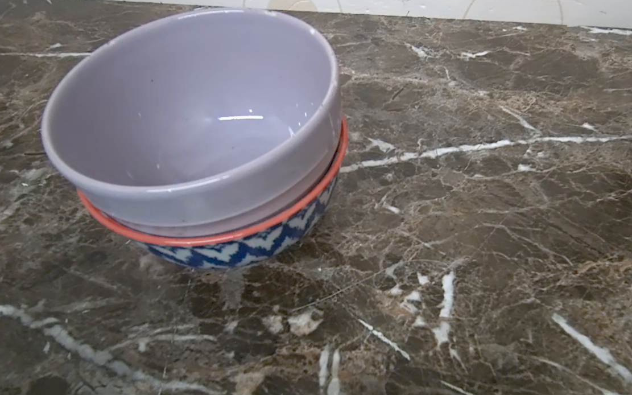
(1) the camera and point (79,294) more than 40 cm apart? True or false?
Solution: False.
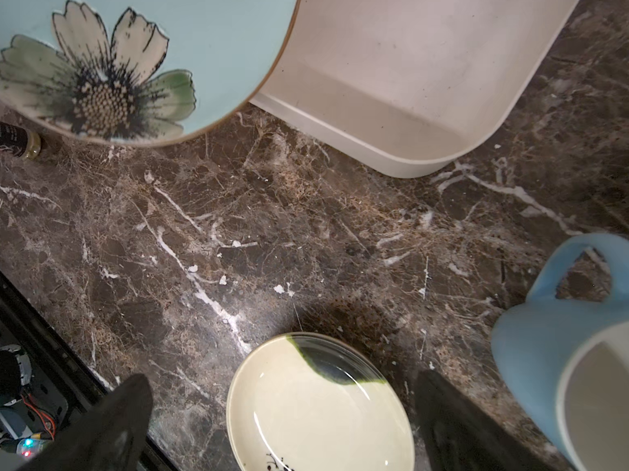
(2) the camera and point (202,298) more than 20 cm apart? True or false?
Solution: True.
